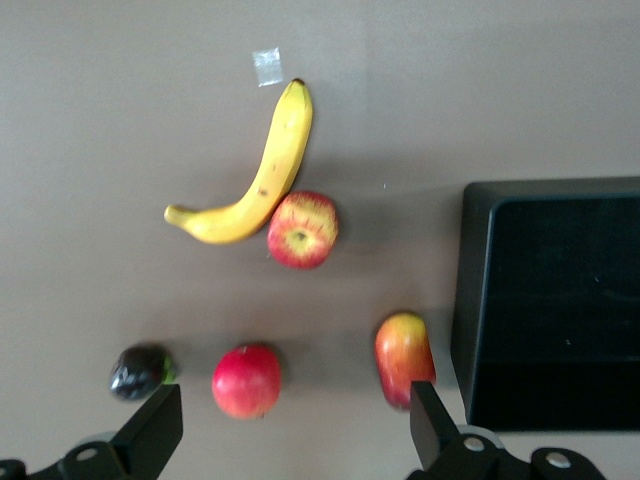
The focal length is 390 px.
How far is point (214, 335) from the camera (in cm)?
46.6
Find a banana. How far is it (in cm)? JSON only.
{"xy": [274, 172], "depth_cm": 36.2}
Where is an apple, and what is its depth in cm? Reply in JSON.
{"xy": [302, 230], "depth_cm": 35.3}
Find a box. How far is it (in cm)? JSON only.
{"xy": [469, 281], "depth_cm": 37.2}
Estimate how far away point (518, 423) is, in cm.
38.3
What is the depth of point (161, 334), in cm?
46.8
